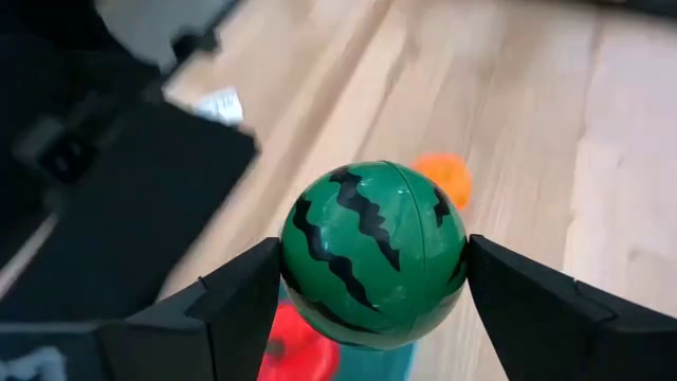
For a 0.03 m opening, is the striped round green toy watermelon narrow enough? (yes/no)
no
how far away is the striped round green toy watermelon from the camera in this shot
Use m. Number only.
0.088
